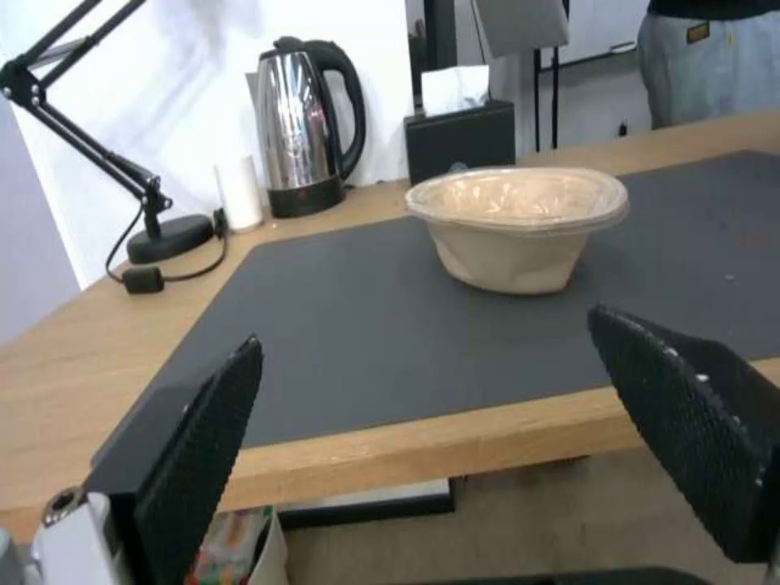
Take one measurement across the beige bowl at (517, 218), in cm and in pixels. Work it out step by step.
Real size ≈ 11.7 cm
Edge pixels: (517, 168), (517, 293)
Size in pixels = 293 - 168 = 125 px
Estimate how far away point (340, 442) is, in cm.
23.5
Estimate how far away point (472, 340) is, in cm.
29.8
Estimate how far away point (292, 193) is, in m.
0.672
